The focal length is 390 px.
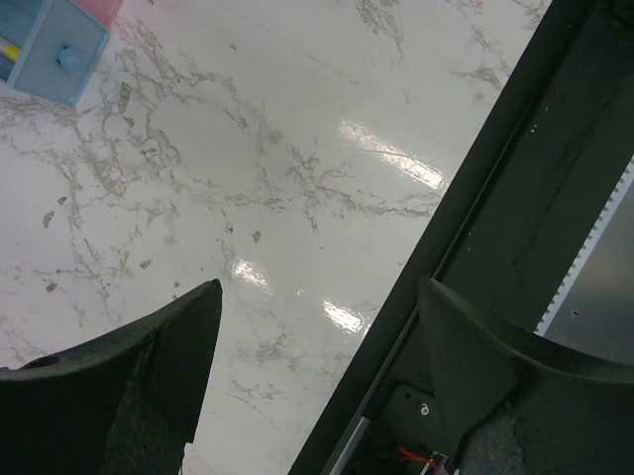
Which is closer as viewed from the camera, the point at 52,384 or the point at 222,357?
the point at 52,384

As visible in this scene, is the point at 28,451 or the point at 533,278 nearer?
the point at 28,451

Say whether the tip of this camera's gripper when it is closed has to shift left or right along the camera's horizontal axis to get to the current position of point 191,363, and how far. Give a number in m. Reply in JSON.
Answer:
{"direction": "left", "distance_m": 0.038}

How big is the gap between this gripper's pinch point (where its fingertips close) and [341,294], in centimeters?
23.1

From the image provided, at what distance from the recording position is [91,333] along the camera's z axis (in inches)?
14.00

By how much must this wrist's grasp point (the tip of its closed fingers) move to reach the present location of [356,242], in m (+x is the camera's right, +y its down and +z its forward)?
(0.034, -0.015, 0.223)

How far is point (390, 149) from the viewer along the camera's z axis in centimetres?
36.7

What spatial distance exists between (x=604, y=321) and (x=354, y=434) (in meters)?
0.29

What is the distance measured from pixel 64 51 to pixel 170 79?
7.9 centimetres

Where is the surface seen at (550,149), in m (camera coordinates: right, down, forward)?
(0.224, -0.088, 0.379)

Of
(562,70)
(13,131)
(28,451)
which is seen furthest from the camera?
(562,70)

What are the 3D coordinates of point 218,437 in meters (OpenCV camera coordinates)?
(-0.102, 0.196, 0.378)

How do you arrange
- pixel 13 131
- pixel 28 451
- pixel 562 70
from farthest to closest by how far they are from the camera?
pixel 562 70
pixel 13 131
pixel 28 451

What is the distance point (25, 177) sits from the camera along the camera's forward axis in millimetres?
336

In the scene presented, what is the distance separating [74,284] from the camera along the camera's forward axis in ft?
1.15

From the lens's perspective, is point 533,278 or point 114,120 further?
point 533,278

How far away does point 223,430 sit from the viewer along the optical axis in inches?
14.89

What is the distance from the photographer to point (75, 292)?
35.0 cm

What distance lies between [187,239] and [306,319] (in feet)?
0.44

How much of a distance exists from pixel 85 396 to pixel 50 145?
35.2 cm

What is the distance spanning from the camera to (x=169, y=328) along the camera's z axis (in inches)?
3.93

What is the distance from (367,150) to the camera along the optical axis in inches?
14.36

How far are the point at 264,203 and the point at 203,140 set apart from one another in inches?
3.07

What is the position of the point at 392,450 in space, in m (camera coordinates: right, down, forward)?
(0.070, 0.211, 0.384)

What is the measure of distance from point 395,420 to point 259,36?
0.39m

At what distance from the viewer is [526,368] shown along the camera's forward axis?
0.07 meters

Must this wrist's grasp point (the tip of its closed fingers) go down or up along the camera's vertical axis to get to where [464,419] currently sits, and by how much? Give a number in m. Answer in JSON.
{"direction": "down", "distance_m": 0.029}
